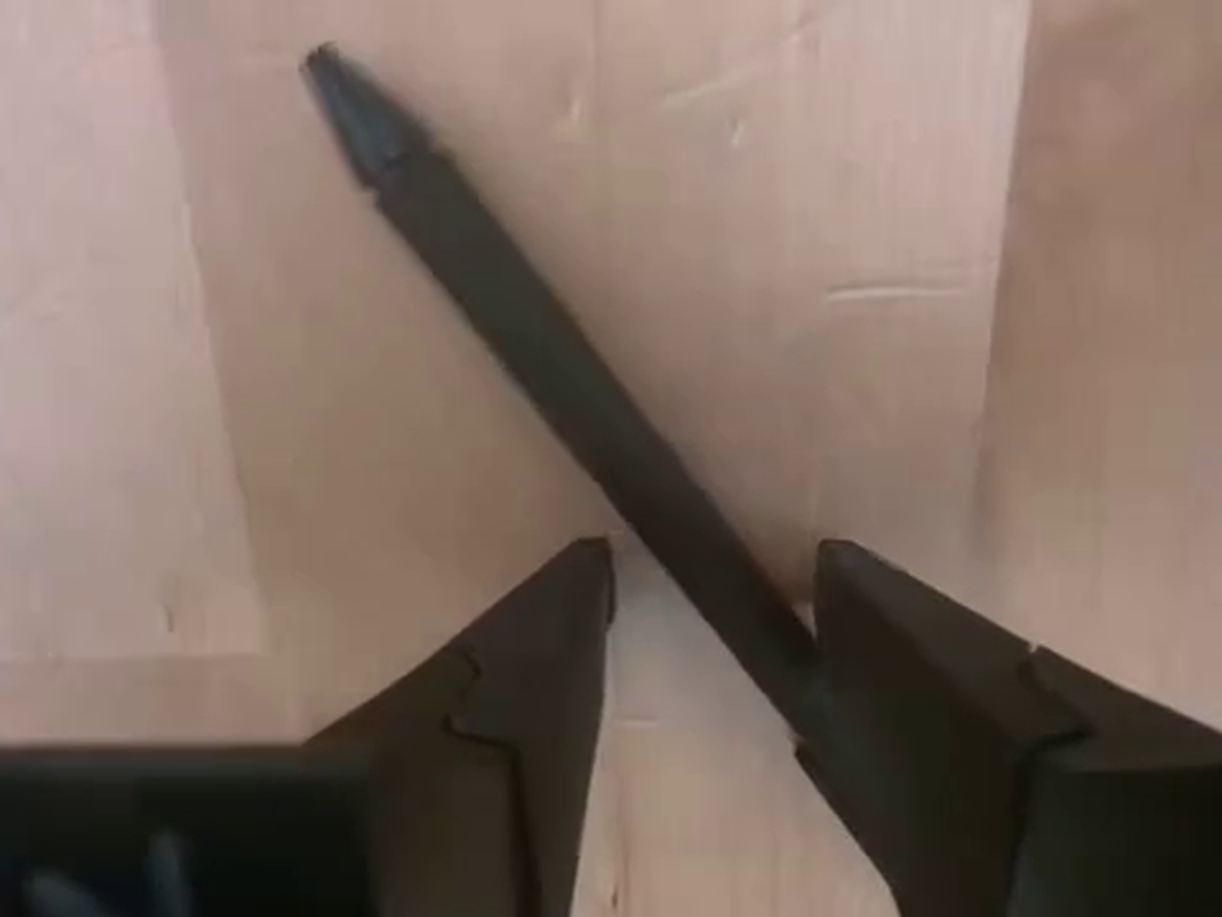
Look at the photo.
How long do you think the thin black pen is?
Roughly 87 mm

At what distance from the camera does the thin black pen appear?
Roughly 85 mm

